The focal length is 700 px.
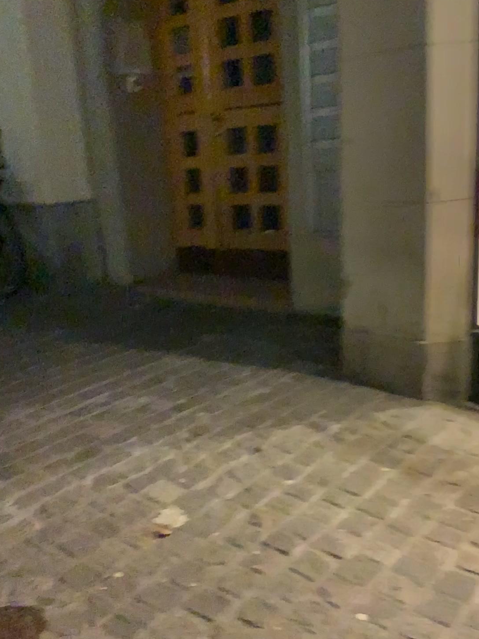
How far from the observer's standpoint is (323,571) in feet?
5.75

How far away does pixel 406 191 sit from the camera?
2.57 metres

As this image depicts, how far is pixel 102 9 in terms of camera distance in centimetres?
430

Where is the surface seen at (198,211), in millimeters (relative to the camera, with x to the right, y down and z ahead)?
(-269, -707, 4594)

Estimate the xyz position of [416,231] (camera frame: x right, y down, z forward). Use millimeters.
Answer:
(661, -329, 2589)

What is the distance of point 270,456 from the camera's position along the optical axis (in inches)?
92.3

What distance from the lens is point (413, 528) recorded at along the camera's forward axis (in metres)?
1.91

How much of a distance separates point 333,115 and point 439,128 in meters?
0.78

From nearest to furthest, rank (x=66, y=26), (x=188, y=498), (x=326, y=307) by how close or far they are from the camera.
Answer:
(x=188, y=498), (x=326, y=307), (x=66, y=26)

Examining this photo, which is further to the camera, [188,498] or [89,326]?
[89,326]

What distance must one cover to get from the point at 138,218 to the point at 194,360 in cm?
174

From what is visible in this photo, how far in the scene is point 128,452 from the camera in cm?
241

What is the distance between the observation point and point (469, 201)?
2600 mm

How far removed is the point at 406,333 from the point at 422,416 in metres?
0.34

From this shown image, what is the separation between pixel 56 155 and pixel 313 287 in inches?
75.8

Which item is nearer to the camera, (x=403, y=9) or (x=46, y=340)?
(x=403, y=9)

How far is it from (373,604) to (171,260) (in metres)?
3.49

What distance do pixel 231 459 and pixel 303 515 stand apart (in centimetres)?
41

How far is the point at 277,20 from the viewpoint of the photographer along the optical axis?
11.8ft

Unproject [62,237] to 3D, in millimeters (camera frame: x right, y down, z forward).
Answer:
(-1129, -521, 4509)

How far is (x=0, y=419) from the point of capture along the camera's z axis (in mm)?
2762

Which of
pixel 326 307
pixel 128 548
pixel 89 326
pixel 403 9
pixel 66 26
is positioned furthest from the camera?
pixel 66 26
